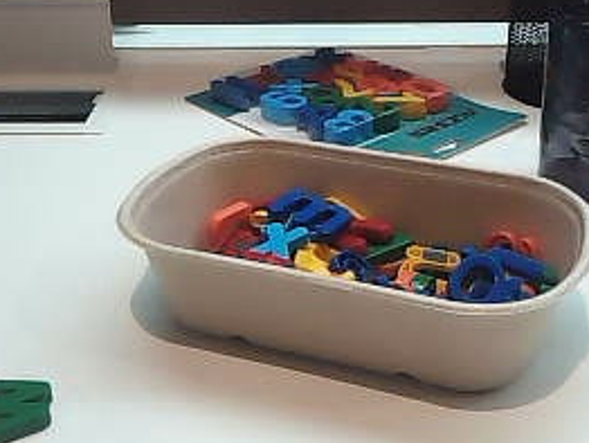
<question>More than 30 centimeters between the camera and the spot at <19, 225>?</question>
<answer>Yes</answer>
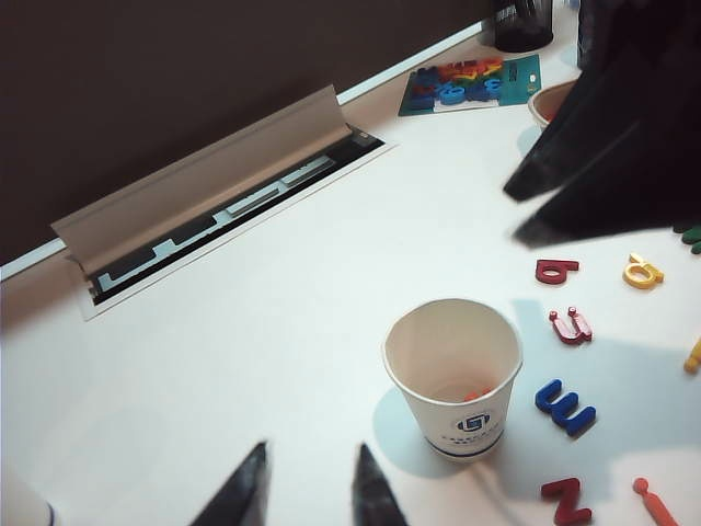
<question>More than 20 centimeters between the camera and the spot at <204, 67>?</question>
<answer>Yes</answer>
